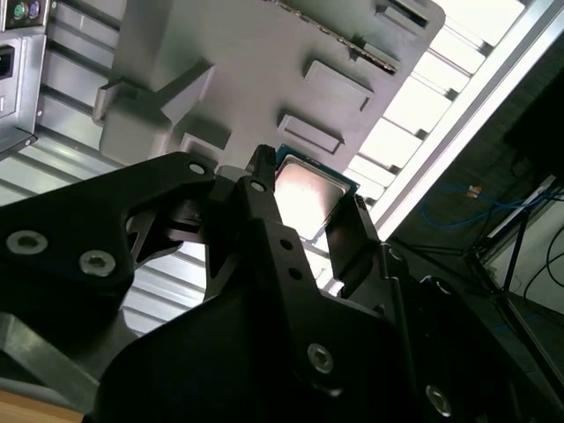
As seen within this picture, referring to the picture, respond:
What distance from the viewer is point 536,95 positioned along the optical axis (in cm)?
109.1

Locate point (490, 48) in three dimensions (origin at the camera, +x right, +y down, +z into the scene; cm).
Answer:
(16.5, -12.7, 27.1)

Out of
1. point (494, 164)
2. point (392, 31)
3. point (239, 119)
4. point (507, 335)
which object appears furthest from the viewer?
point (507, 335)

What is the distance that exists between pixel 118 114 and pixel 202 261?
26.0 centimetres

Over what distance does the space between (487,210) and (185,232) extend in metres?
1.459

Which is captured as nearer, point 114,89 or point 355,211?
point 355,211

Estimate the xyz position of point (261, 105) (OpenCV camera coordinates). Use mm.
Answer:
(-17, -88, 295)

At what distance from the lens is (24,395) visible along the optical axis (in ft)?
2.676

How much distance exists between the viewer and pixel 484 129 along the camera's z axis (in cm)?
116.5

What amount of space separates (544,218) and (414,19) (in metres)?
1.227

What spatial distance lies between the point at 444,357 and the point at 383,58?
0.226 meters

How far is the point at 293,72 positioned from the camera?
0.919 feet

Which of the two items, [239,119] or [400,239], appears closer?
[239,119]

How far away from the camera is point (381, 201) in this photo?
348mm

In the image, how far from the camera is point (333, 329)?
7.1 cm

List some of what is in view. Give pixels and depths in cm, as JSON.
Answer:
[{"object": "grey plastic tray", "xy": [246, 53], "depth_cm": 27.4}, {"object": "cpu", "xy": [305, 196], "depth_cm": 14.7}]

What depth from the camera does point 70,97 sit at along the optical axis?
30.6 centimetres

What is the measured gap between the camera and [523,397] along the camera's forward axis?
0.081m
